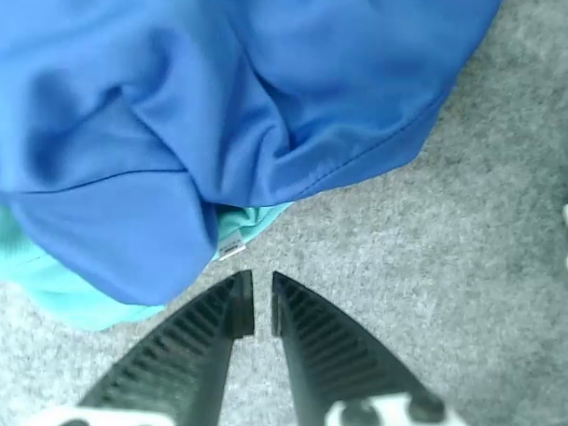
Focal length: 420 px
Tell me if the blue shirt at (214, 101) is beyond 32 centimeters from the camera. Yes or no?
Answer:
no
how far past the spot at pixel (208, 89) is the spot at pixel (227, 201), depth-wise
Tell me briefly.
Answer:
Looks like 3.3 centimeters.
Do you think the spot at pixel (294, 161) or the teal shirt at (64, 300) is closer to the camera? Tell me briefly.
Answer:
The closer one is the spot at pixel (294, 161).
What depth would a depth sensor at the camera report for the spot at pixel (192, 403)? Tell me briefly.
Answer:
I'd estimate 7.9 centimeters.
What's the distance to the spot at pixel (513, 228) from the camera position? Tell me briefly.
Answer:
Maybe 20.9 centimeters.
